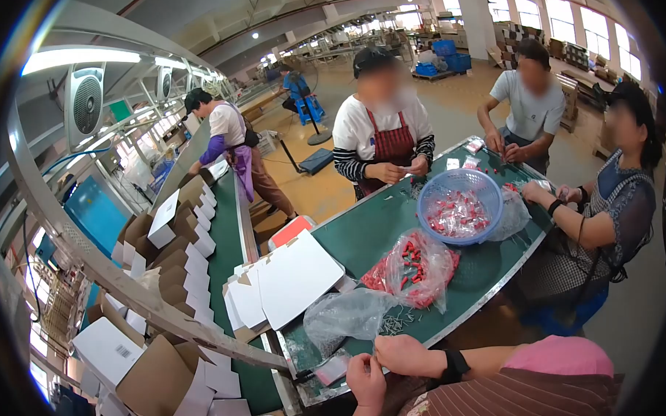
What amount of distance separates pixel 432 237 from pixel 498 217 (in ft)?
0.705

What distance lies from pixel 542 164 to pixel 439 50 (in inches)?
199.76

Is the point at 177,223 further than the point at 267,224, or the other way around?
the point at 267,224

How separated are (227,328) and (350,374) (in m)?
0.542

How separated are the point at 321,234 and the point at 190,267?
587 mm

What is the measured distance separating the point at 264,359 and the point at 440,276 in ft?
1.717

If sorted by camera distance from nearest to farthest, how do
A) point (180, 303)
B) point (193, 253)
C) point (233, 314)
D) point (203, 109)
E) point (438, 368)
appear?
point (438, 368), point (180, 303), point (233, 314), point (193, 253), point (203, 109)

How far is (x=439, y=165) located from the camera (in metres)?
0.910

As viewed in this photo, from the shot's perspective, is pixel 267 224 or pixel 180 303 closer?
pixel 180 303

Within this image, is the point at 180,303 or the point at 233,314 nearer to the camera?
the point at 180,303

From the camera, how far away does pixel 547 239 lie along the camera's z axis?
0.541 metres

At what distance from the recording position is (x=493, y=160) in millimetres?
816

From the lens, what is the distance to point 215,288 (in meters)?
0.835

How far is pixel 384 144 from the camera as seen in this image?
3.084 ft

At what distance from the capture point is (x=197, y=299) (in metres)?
0.691

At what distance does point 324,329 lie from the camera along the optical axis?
55.2 centimetres

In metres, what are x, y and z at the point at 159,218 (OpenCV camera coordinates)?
(-0.883, 0.043, 0.895)

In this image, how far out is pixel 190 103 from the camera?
128.7cm

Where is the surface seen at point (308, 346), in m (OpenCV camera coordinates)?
(-0.073, 0.406, 0.570)

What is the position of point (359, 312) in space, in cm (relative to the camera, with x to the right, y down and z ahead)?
(7.5, 29.6, 58.8)

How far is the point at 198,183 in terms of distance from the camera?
1257 millimetres

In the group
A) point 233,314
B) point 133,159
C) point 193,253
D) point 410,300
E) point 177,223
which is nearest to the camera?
point 410,300

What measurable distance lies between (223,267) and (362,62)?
1.048m
